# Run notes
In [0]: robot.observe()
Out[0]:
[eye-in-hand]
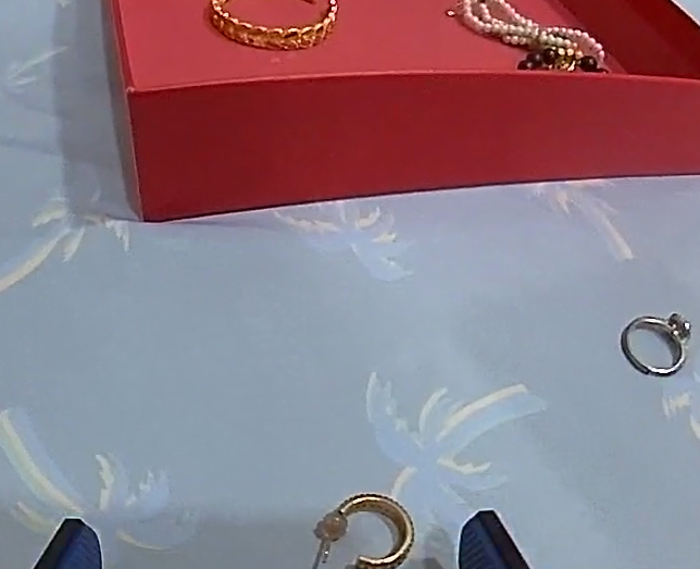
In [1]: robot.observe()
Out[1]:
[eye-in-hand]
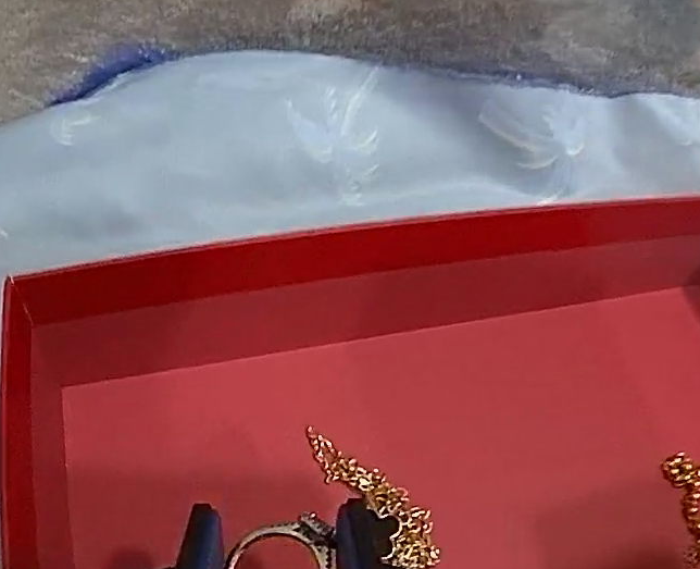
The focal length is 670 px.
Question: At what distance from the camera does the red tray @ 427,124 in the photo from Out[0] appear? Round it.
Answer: Approximately 8 inches.

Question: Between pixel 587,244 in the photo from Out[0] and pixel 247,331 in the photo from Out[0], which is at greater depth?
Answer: Pixel 587,244 in the photo from Out[0].

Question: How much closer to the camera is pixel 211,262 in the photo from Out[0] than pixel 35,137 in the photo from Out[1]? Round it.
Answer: 2 inches.

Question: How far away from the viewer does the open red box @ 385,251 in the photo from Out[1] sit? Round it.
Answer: Approximately 7 inches.

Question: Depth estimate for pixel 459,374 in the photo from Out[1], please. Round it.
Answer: Approximately 8 inches.

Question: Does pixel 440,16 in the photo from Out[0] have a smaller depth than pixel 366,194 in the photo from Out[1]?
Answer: No.

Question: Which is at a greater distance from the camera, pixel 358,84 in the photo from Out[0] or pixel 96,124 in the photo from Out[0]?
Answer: Pixel 96,124 in the photo from Out[0].

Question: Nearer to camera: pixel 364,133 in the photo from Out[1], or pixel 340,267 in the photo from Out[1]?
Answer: Pixel 340,267 in the photo from Out[1].

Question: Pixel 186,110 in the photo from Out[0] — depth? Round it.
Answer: Approximately 7 inches.

